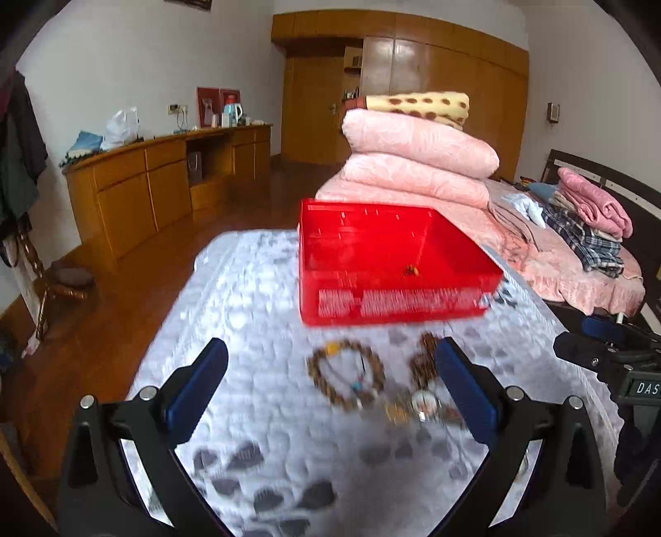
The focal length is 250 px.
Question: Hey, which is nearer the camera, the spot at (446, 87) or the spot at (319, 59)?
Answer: the spot at (446, 87)

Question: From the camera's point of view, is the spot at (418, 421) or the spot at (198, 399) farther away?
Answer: the spot at (418, 421)

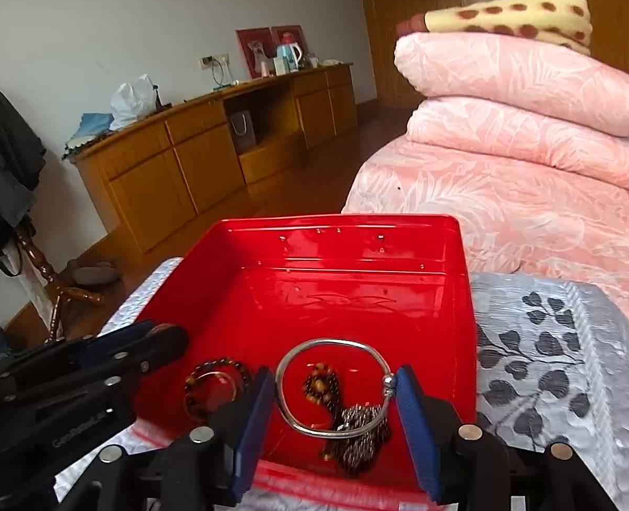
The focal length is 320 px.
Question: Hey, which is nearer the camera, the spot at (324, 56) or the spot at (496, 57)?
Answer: the spot at (496, 57)

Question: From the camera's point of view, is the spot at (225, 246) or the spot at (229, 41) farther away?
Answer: the spot at (229, 41)

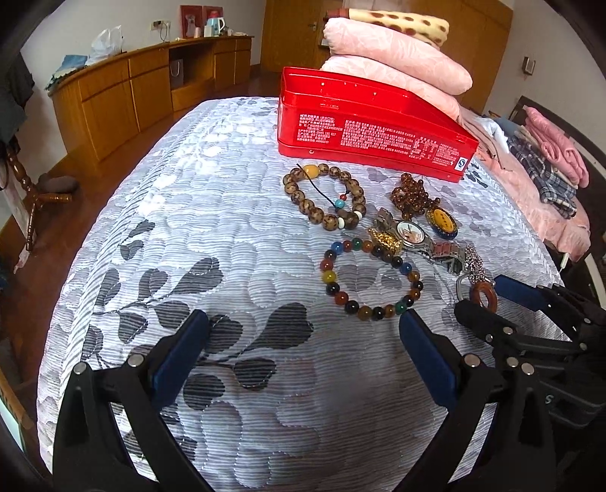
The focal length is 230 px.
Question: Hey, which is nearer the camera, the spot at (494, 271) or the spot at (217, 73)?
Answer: the spot at (494, 271)

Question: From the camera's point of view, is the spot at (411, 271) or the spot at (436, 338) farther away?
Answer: the spot at (411, 271)

